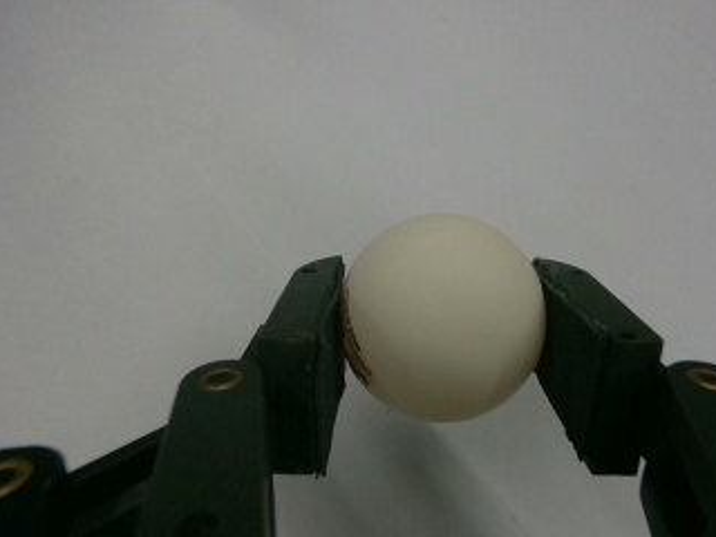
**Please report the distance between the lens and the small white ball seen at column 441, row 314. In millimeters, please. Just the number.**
70

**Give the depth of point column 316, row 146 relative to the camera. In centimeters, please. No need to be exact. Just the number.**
18

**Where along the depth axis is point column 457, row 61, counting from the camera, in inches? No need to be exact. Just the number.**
8

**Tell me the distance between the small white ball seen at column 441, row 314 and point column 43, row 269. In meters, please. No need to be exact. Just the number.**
0.13

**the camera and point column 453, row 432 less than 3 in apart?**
No.

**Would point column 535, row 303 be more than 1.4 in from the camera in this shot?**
Yes.

